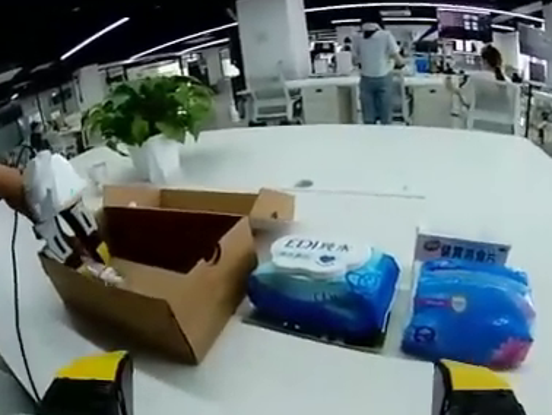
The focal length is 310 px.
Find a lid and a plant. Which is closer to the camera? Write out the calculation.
Lid: pixel (319, 257), depth ≈ 30.4 cm
Plant: pixel (170, 105), depth ≈ 74.3 cm
Depths: 30.4 < 74.3
Closer to the camera: lid
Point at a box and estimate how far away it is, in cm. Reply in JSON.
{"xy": [183, 250], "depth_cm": 41.7}
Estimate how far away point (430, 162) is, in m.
0.682
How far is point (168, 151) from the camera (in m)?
0.828
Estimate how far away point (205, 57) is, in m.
5.376
